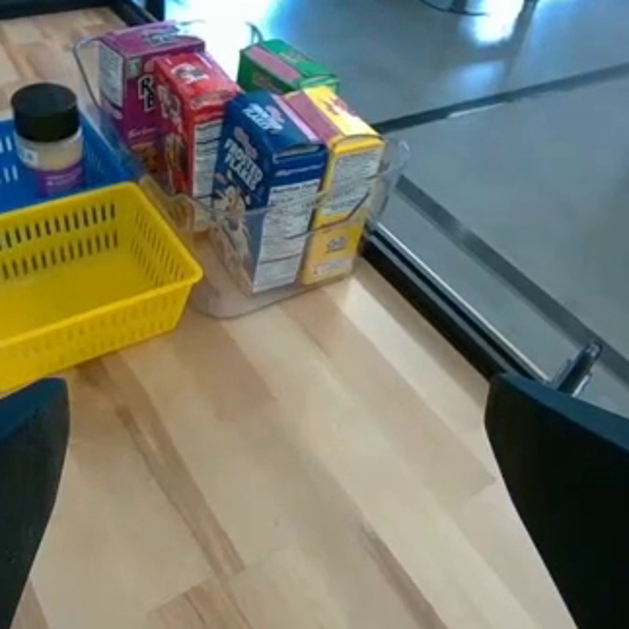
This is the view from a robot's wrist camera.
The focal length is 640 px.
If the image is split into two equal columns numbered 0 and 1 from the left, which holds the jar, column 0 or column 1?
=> column 0
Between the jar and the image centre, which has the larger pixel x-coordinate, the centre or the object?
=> the centre
